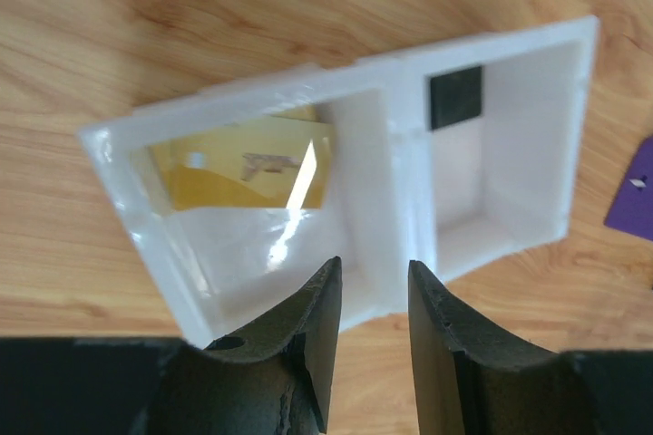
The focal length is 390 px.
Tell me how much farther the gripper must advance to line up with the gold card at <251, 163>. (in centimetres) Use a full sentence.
The approach depth from the fingertips to the gold card at <251, 163> is about 8.3 cm.

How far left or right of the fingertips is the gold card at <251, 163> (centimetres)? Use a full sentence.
The horizontal offset in the image from the tool tip to the gold card at <251, 163> is 7.0 cm to the left.

